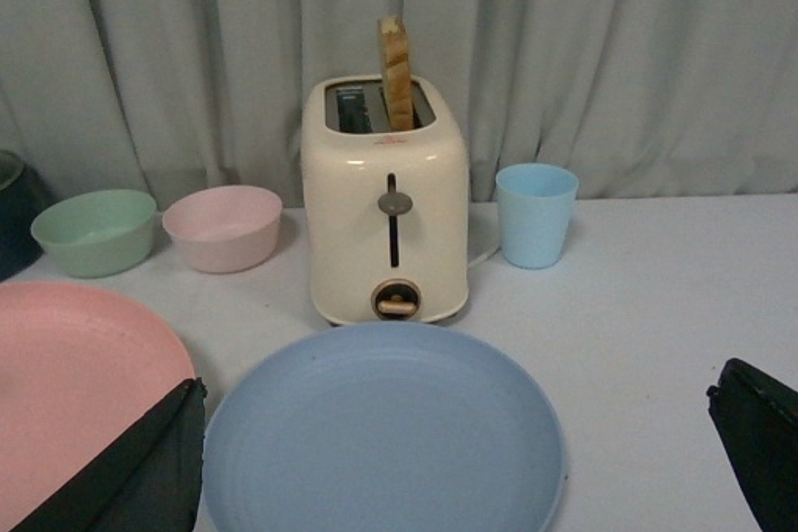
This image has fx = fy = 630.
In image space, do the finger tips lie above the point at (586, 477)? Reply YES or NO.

YES.

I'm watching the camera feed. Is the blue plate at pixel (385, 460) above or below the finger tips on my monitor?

Below.

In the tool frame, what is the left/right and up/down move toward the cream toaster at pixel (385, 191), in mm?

left 8, down 127

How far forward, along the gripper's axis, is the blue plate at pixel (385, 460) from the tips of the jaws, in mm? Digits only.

203

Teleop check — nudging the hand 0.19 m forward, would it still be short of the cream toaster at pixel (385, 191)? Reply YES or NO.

YES.

